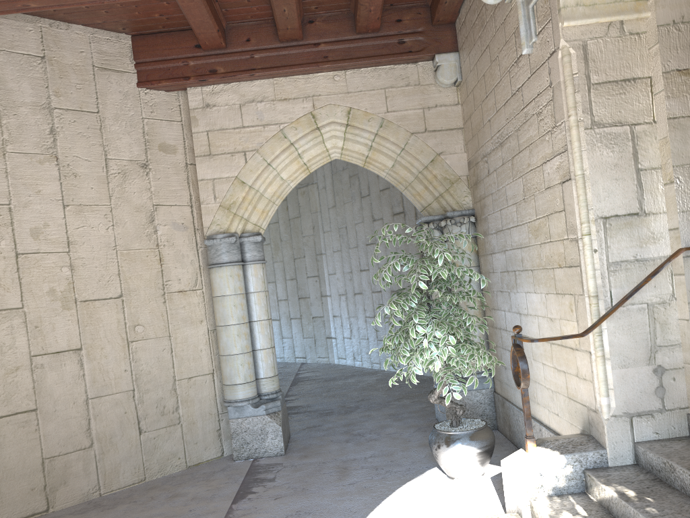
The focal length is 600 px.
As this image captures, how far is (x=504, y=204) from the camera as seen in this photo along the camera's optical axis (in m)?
3.86

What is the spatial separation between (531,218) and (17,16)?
361 cm

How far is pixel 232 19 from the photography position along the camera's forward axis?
14.7 ft

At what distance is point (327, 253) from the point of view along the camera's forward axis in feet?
31.1

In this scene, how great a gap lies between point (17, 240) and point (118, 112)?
1204 millimetres

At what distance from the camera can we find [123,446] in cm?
428

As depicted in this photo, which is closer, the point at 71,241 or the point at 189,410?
the point at 71,241

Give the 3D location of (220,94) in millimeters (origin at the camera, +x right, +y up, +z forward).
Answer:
(-975, 1505, 4680)

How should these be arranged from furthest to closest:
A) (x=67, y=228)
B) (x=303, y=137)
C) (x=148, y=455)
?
(x=303, y=137), (x=148, y=455), (x=67, y=228)

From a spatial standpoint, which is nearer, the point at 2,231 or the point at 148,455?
the point at 2,231

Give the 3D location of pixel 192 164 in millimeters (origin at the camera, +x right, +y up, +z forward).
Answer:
(-1230, 982, 4811)

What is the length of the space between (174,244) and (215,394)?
4.08 ft

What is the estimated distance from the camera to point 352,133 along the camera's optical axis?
15.4ft

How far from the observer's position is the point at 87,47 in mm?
4308

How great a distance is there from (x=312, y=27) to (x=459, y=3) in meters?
1.11

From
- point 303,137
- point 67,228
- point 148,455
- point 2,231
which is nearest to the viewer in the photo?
point 2,231

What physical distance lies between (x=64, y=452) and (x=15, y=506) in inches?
16.2

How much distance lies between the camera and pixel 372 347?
856 centimetres

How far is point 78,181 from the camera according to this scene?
4.20 m

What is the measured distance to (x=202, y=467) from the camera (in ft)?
15.0

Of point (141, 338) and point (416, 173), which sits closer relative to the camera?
point (141, 338)

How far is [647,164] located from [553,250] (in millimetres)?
607

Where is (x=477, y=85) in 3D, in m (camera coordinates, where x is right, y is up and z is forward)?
(0.92, 1.40, 4.17)
